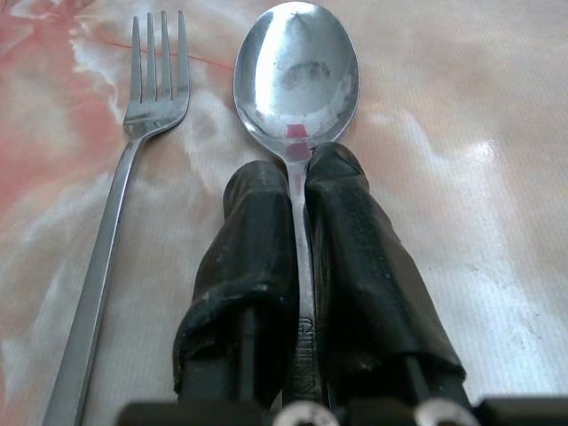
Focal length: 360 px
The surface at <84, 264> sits 9.9 centimetres from the camera.
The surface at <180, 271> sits 9.5 centimetres from the camera.
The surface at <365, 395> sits 6.5 centimetres from the camera.
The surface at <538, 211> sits 9.4 centimetres from the camera.
